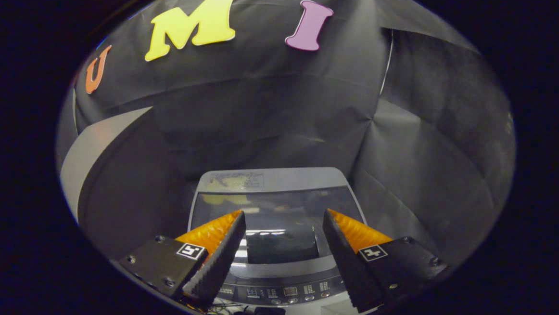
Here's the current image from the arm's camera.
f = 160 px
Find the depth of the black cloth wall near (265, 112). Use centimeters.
Its depth is about 61.8 cm.

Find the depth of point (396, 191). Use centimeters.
Its depth is about 50.6 cm.

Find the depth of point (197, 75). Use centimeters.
Its depth is about 41.8 cm.

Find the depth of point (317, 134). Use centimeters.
Its depth is about 69.0 cm.

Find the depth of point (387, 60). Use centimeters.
Its depth is about 38.6 cm.

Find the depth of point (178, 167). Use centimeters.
Its depth is about 74.7 cm.

